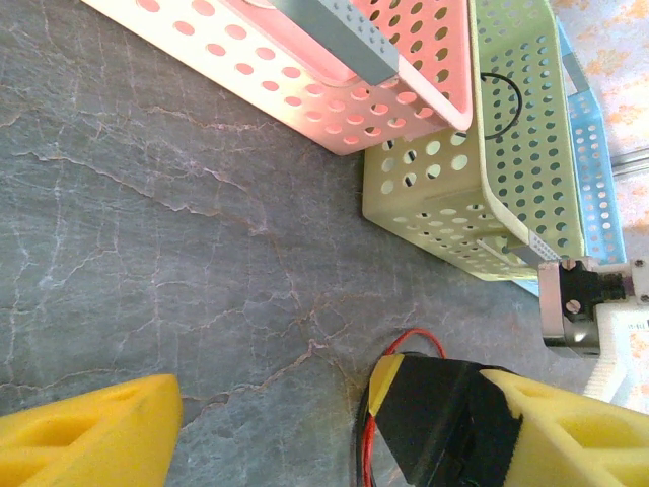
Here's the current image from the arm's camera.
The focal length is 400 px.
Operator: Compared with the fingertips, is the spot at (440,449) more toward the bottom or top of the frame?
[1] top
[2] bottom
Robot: 2
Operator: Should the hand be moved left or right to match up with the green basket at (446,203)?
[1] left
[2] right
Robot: 2
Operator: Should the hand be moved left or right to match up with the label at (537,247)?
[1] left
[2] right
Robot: 2
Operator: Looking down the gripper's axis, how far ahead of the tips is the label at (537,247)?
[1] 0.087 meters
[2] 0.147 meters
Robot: 2
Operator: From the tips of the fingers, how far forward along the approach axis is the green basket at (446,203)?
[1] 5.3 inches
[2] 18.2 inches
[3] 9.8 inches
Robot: 1
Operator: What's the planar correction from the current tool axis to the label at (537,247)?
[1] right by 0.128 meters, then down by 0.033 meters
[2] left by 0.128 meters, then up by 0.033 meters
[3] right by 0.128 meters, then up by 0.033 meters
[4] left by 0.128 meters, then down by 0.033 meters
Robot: 1
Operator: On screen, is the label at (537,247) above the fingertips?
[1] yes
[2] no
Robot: 1
